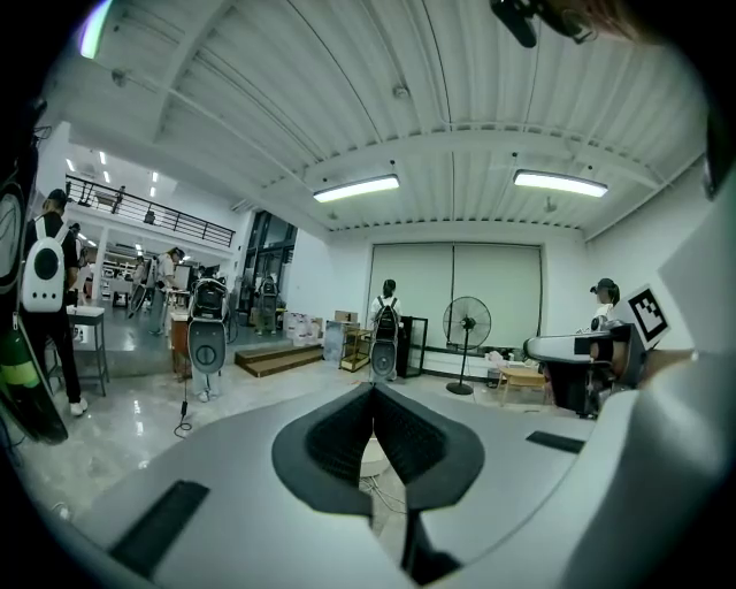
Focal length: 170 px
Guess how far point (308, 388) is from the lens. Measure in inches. 81.8 inches
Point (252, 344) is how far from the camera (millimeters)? 2646 millimeters
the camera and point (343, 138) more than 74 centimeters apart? yes
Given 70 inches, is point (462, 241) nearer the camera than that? no
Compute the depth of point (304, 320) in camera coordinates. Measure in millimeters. 3589 millimeters
